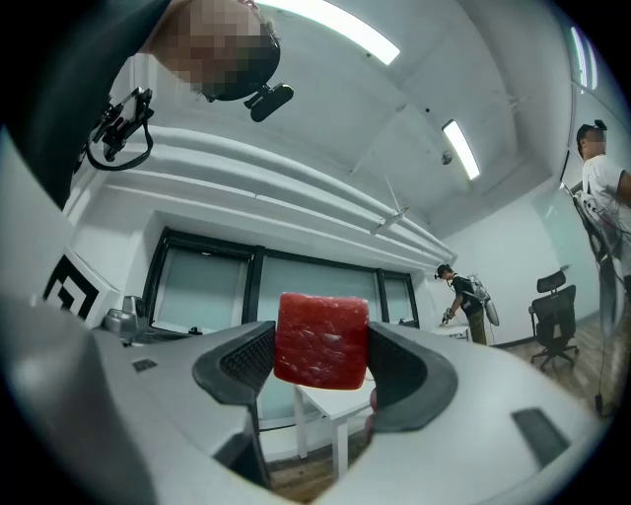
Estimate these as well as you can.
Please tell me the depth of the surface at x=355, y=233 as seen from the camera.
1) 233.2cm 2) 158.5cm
2
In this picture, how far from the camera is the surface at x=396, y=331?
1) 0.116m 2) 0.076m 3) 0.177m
2
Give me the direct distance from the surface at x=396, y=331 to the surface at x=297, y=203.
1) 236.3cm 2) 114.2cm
2
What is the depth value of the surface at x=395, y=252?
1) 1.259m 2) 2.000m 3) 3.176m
2
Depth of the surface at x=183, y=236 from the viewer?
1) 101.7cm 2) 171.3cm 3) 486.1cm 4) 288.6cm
1
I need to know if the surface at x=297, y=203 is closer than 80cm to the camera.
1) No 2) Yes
1
